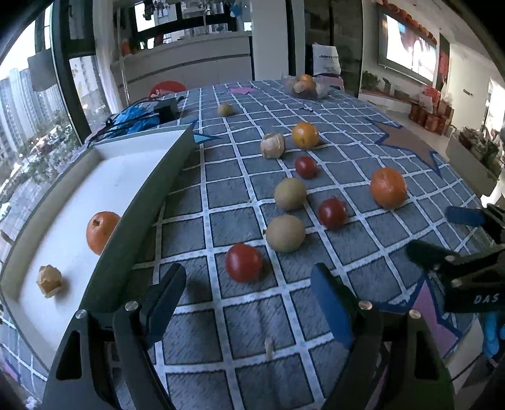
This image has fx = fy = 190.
the red cherry tomato at (242,261) / the white tray at (125,175) distance (inches): 8.0
the red cherry tomato at (242,261) width, estimated (inches): 0.9
nearest to cam (the white tray at (125,175)|the red cherry tomato at (242,261)): red cherry tomato
